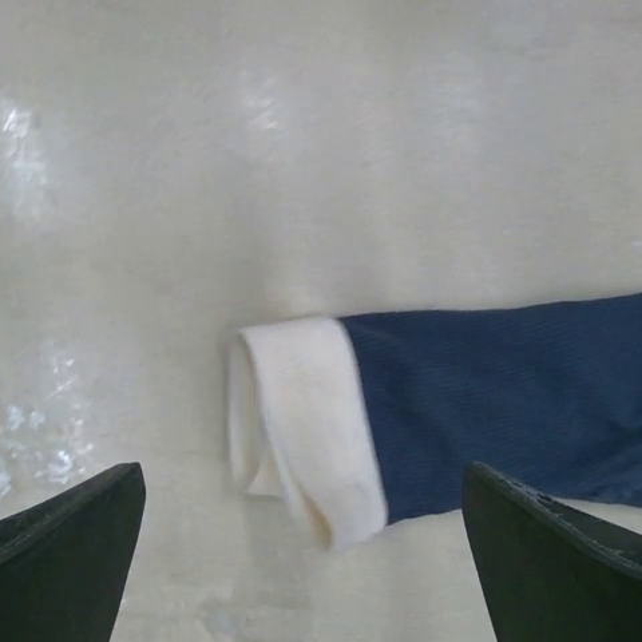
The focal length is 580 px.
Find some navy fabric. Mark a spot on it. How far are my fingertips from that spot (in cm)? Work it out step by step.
Where the fingertips would meet: at (301, 471), depth ≈ 14.6 cm
Navy fabric: at (639, 400), depth ≈ 22.4 cm
Forward = object depth - fingertip depth = 22.4 - 14.6 = 7.8 cm
Right of the fingertips ≈ 13.0 cm
Down from the fingertips ≈ -0.8 cm
Total distance = sqrt(forward^2 + right^2 + down^2) = sqrt(7.8^2 + 13.0^2 + (-0.8)^2) = 15.2 cm
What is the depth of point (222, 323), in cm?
22.6
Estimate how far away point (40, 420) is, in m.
0.22
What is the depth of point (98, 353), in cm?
22.2
